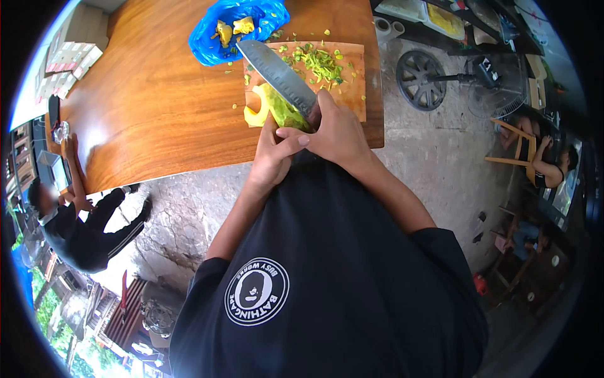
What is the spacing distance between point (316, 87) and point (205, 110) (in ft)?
1.154

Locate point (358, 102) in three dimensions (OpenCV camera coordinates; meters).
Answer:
(0.175, -0.261, 0.534)

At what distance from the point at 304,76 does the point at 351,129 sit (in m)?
0.320

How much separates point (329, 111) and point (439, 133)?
1673 millimetres

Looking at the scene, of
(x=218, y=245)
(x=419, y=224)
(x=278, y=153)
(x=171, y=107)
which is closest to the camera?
(x=278, y=153)

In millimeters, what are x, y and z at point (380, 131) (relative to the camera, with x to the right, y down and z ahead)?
(265, -189, 599)

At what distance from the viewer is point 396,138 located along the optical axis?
4.495 ft

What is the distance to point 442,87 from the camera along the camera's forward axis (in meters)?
1.186

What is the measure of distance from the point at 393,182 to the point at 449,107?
1.691 metres

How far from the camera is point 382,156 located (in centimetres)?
140.2

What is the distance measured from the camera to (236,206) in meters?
0.320

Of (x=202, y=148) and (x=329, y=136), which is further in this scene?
(x=202, y=148)

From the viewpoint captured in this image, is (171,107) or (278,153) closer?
(278,153)

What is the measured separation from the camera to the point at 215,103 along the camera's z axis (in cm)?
52.3

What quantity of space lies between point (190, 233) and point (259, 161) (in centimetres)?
185.7

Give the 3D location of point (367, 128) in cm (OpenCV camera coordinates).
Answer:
(21.9, -19.7, 59.7)

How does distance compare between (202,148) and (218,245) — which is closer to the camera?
(218,245)

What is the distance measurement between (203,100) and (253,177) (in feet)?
1.370

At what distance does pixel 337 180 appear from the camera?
12.00 inches

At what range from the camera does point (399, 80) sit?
1.174 meters

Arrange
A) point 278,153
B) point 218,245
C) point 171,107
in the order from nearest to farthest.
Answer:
point 278,153 < point 218,245 < point 171,107

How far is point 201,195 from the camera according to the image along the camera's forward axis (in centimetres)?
154.3

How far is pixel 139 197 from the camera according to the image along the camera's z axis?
151.5 centimetres
